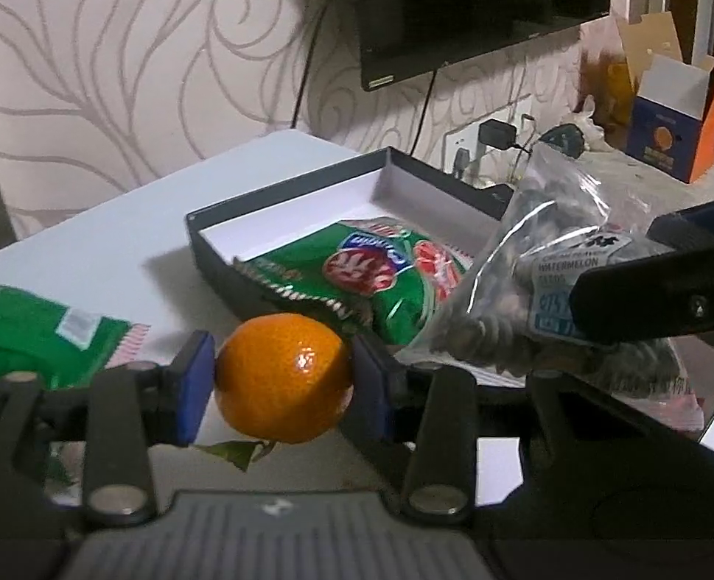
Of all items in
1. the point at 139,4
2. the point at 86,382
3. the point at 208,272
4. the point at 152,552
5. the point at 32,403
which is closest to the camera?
the point at 152,552

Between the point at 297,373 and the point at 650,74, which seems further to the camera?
the point at 650,74

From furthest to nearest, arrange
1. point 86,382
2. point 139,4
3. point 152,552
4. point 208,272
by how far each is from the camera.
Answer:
point 139,4 → point 208,272 → point 86,382 → point 152,552

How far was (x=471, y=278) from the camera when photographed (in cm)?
14.1

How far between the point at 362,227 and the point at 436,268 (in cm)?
4.1

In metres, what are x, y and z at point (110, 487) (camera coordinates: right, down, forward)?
(-0.031, 0.027, 0.063)

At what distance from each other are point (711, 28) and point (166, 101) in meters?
3.838

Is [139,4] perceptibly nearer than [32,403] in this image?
No

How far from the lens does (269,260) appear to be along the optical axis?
0.841 feet

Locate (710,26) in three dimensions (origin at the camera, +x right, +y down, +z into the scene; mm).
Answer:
(2482, -1622, 2808)

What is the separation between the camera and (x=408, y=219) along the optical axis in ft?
1.317

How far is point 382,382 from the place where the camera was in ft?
0.365

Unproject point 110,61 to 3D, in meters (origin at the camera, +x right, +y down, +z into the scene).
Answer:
(-0.249, -0.231, 0.482)

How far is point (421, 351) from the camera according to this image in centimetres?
14.2

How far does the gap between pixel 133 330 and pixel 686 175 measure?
4.401 feet

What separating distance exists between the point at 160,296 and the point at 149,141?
11.88 inches

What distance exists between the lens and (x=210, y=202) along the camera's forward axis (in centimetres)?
42.8

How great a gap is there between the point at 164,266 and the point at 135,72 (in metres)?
0.279

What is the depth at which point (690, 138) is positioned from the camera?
112.8cm

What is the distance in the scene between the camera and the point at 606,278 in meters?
0.114

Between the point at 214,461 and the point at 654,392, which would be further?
the point at 214,461

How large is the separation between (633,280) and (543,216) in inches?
1.93

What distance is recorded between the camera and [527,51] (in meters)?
1.058
